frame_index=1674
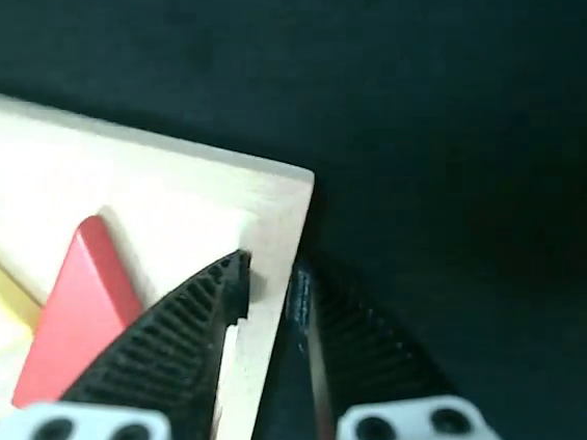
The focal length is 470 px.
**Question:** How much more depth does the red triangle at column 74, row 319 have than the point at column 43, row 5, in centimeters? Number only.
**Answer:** 3

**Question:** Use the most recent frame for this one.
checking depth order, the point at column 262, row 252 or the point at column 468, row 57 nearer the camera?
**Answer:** point at column 468, row 57

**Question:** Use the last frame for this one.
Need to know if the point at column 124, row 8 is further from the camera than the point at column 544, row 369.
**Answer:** No

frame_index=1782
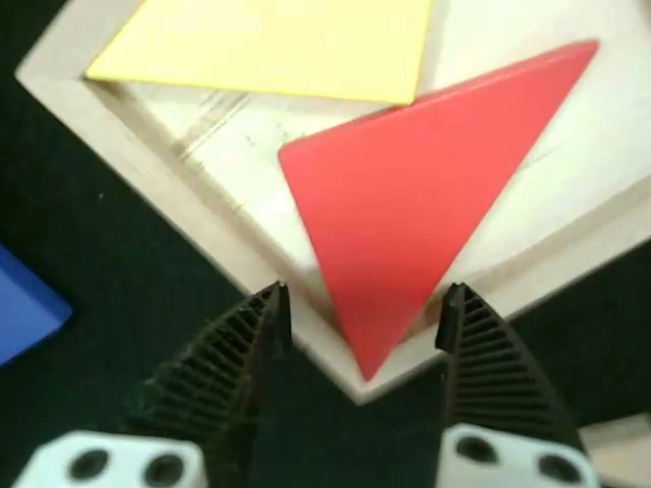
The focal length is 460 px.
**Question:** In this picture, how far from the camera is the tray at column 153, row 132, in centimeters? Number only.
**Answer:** 11

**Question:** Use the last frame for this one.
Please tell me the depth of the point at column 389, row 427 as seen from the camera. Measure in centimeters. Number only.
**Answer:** 15

